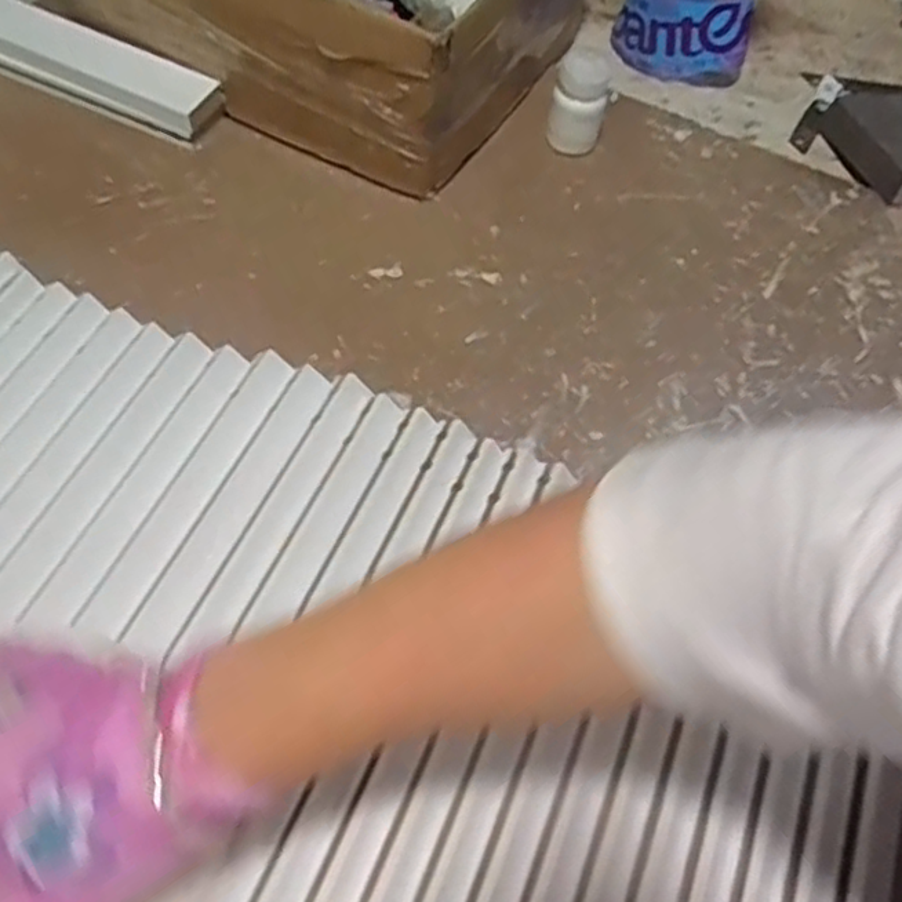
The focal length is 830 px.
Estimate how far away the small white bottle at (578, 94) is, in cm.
58.2
